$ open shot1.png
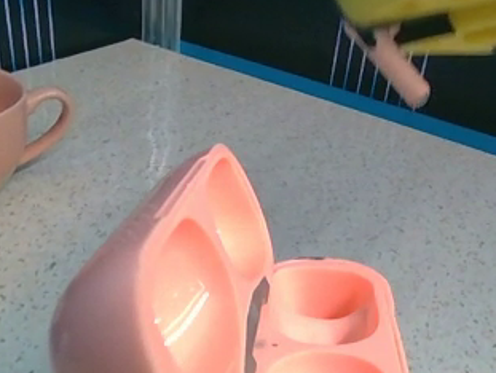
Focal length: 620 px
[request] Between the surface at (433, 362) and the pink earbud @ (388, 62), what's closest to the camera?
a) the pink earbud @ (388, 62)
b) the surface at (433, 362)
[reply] a
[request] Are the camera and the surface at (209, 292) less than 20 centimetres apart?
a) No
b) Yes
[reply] b
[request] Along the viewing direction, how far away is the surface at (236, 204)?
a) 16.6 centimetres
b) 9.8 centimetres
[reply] b
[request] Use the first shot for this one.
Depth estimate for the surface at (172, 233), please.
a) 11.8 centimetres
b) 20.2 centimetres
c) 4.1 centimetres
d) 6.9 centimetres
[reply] d
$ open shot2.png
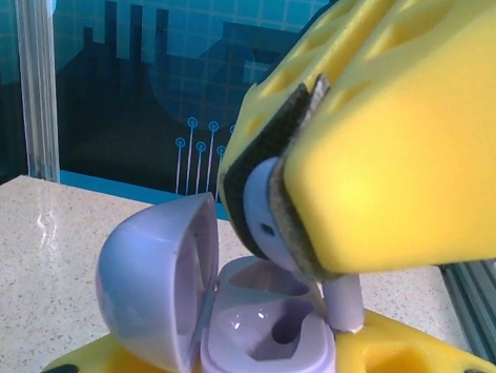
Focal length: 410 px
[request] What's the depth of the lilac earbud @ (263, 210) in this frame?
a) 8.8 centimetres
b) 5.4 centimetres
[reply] b
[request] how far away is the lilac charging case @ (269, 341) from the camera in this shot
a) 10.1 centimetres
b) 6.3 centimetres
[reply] b
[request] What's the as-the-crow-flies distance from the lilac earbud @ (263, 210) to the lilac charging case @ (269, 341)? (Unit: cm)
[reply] 2.3 centimetres
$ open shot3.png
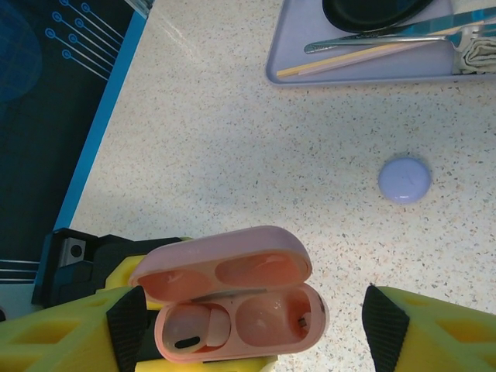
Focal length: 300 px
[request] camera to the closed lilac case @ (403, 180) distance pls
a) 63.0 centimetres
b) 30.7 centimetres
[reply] b
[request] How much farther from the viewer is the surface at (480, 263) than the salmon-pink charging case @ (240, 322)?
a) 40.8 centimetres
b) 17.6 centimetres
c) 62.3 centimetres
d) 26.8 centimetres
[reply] b
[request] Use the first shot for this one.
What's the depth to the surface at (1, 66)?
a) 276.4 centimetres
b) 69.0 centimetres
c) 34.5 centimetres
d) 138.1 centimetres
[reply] b
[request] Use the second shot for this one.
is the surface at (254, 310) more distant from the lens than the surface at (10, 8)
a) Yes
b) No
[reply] b
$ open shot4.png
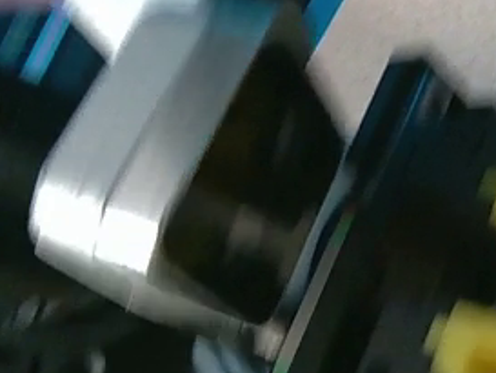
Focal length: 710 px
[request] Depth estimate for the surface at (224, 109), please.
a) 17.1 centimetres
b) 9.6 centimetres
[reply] b
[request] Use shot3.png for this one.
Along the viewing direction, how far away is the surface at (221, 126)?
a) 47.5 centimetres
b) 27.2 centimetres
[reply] a
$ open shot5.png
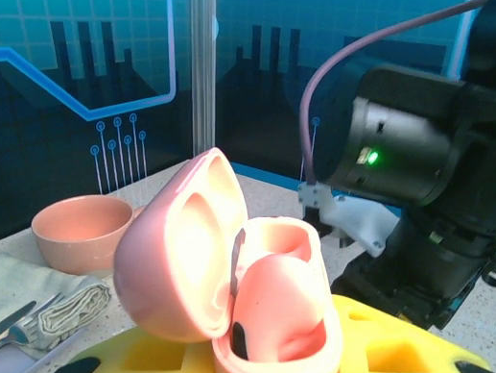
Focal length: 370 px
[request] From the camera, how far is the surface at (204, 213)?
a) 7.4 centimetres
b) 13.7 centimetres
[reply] a
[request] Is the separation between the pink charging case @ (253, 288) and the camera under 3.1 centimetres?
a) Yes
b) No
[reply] b
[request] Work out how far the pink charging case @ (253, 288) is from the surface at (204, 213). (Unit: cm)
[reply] 1.9 centimetres
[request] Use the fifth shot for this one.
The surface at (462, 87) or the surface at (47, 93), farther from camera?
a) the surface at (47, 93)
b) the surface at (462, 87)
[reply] a
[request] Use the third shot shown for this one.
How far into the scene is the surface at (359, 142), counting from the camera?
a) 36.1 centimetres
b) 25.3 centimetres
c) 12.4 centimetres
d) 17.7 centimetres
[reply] a
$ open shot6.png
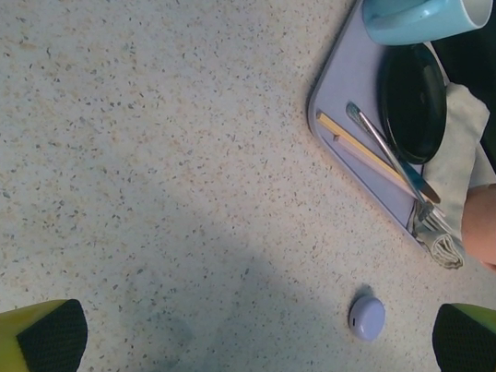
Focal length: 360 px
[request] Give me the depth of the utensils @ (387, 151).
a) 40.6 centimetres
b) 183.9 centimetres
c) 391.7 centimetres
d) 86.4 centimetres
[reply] a
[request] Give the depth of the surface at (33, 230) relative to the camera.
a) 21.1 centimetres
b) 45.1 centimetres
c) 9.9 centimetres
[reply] a
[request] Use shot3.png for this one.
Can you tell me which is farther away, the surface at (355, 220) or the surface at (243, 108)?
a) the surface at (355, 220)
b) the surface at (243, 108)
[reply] b
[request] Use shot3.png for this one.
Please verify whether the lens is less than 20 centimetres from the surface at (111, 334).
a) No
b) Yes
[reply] b
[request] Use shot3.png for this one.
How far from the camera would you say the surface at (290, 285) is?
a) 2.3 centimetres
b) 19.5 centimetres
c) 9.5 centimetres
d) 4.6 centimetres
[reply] c
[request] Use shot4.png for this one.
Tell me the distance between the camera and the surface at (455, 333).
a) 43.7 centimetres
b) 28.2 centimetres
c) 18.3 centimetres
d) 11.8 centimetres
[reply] d
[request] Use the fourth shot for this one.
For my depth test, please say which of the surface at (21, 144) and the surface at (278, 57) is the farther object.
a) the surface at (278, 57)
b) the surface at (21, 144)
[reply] b
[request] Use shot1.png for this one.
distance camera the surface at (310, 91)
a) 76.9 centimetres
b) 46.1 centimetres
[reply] a
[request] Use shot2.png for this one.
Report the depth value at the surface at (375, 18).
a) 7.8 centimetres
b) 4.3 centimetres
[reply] a
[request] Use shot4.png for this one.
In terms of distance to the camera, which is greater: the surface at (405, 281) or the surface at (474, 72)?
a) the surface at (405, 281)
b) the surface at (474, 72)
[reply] b
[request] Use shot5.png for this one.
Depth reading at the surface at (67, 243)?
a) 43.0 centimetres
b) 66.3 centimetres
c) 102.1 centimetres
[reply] a
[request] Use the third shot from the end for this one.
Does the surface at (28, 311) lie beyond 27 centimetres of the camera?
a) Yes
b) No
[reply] b
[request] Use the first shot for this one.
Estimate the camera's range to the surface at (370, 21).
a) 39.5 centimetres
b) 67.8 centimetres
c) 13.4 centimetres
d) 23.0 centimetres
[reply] c
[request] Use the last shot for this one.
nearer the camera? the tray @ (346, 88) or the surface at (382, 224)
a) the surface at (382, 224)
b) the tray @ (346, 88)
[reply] b
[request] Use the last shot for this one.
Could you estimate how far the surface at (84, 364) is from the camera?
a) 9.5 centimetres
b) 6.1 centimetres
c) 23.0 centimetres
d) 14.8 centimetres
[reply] c
